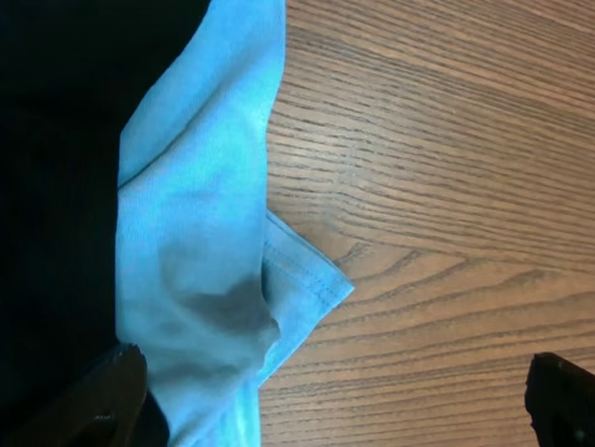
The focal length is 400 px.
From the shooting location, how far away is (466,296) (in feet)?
0.709

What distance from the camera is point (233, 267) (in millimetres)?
175

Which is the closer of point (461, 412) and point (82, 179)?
point (82, 179)

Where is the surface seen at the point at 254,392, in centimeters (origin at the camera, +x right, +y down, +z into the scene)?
(-1.9, 7.8, 18.7)

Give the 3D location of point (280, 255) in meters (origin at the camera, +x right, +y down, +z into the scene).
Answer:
(-0.007, 0.014, 0.185)

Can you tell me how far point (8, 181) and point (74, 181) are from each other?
0.74 inches

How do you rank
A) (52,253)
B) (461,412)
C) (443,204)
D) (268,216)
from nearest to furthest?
1. (52,253)
2. (268,216)
3. (443,204)
4. (461,412)

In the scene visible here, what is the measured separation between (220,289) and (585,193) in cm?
21.3

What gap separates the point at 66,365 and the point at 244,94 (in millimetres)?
123

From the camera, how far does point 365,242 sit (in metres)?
0.200

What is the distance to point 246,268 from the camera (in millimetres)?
177

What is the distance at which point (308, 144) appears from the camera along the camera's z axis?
0.187 metres

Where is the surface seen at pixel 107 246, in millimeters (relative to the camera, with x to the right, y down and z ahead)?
(-71, 9, 159)

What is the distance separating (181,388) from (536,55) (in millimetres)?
238

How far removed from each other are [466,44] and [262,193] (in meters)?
0.127

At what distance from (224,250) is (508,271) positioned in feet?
0.520

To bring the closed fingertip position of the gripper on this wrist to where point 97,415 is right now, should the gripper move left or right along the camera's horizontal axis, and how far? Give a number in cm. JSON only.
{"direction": "left", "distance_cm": 4.8}

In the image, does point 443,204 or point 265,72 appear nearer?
point 265,72

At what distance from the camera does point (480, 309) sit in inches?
8.64

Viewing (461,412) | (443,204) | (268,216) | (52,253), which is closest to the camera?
(52,253)

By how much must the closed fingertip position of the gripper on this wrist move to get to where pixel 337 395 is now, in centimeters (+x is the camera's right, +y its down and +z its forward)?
(1.3, 5.6, 11.6)

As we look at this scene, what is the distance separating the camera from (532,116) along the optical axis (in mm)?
207

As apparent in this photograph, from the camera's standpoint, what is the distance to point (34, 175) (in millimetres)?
145

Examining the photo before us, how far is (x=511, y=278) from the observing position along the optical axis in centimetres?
22.0

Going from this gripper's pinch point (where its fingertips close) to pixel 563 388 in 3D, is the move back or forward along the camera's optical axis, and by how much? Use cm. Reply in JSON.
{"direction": "back", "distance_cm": 1.9}

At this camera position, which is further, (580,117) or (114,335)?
(580,117)

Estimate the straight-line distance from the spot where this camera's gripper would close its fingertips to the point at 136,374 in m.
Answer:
0.046
